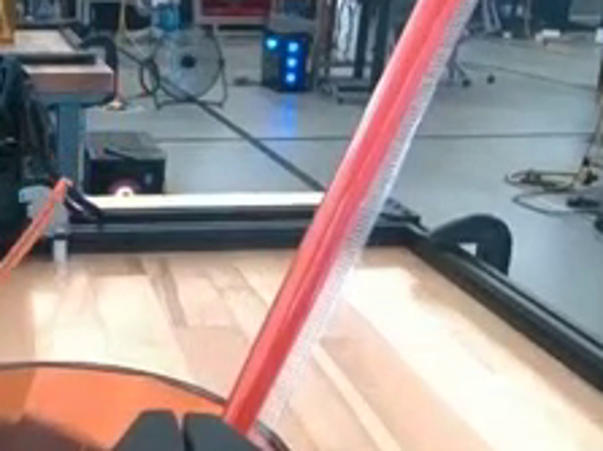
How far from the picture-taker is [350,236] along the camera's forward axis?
176 millimetres

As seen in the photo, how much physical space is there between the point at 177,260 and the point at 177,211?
10.3 cm

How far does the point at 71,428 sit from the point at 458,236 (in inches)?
28.19

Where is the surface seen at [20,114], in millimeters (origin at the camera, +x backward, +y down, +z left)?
(-697, -92, 228)

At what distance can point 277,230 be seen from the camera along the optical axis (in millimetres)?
904

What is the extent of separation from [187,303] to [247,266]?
11.6cm

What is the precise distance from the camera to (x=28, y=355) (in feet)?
1.96

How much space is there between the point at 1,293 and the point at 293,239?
31.2 cm

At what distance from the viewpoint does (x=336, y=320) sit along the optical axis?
70.7 centimetres

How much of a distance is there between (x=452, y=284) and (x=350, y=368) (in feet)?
0.72

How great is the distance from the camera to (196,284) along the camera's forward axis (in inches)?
30.17

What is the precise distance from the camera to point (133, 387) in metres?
0.18

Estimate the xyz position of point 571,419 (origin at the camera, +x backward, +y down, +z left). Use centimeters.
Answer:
(-57.8, 12.1, -16.1)

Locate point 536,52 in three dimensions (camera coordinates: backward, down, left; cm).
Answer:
(-549.1, -95.0, -126.4)

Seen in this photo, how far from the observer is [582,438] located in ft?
1.82

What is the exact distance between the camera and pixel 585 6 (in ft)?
17.84

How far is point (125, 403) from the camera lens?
0.18 meters
